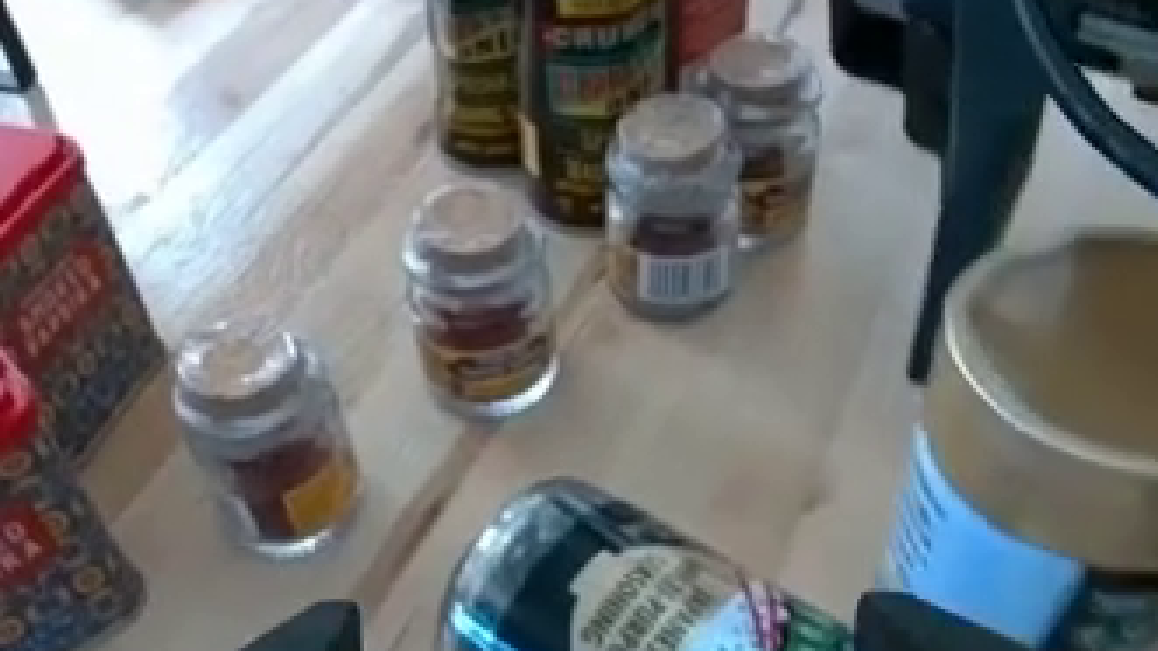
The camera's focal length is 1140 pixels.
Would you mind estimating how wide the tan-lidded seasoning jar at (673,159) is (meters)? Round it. The tan-lidded seasoning jar at (673,159): about 0.04 m.
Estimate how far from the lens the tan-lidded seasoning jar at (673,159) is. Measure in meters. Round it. It's 0.32 m away.
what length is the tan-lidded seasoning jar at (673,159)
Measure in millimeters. Looks like 66 mm.
